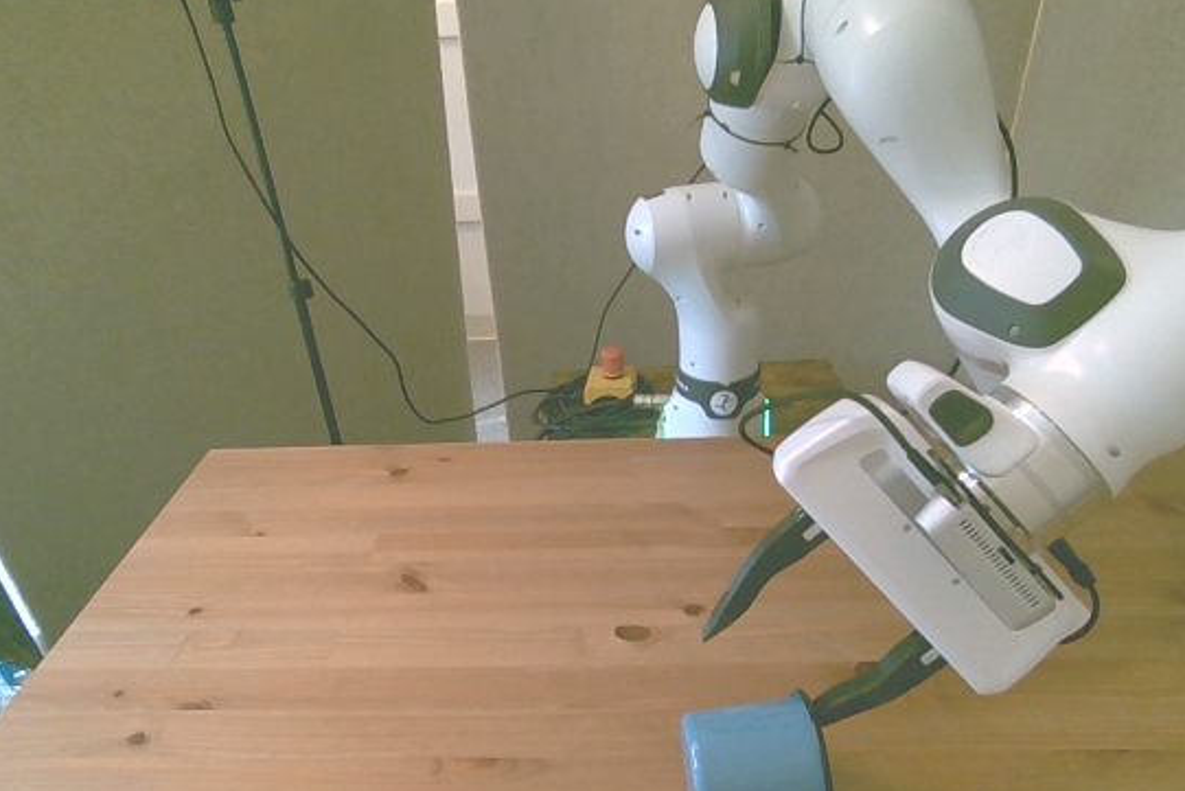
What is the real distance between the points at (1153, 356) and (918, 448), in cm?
11.8
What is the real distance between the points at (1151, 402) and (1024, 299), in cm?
8.3
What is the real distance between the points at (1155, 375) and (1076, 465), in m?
0.06
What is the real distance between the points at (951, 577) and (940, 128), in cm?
33.5
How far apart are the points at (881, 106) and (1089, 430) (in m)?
0.30
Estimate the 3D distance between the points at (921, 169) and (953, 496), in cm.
29.4
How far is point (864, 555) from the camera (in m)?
0.49
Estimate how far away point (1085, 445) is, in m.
0.44
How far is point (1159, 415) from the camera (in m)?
0.43
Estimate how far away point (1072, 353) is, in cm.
45.6
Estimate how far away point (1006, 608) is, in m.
0.50
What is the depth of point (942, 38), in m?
0.59
